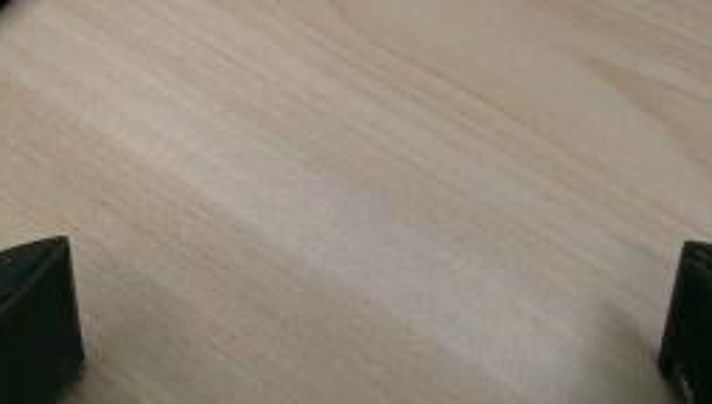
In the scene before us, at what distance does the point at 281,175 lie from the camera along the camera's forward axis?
0.115m

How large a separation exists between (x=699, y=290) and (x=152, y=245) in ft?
0.276

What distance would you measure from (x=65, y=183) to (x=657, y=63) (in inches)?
4.80

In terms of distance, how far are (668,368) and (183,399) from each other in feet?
0.255

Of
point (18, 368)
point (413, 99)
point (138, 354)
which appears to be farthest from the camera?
point (413, 99)

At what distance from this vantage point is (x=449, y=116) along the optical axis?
12.3 centimetres

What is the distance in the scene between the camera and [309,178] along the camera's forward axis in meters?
0.115

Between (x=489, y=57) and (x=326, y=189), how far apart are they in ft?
0.154

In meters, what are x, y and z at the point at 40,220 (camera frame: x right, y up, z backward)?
(-0.058, -0.003, -0.107)

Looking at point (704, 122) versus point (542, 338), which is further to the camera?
point (704, 122)

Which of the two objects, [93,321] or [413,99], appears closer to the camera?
[93,321]

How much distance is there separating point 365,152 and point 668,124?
6.0 cm

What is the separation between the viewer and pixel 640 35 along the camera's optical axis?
136 millimetres

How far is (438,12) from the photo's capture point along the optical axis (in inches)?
5.39

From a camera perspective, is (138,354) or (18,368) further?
(138,354)

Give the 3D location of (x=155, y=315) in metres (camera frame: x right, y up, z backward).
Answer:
(-0.034, -0.019, -0.100)

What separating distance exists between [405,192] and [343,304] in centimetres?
2.5

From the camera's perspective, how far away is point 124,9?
0.436 ft

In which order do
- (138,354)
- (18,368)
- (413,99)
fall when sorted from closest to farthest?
(18,368), (138,354), (413,99)

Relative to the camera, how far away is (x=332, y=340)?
10.0 cm

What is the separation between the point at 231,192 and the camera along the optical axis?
0.112m

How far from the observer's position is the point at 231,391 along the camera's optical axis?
95 mm

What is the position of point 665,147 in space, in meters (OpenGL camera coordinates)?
(0.060, 0.010, -0.122)
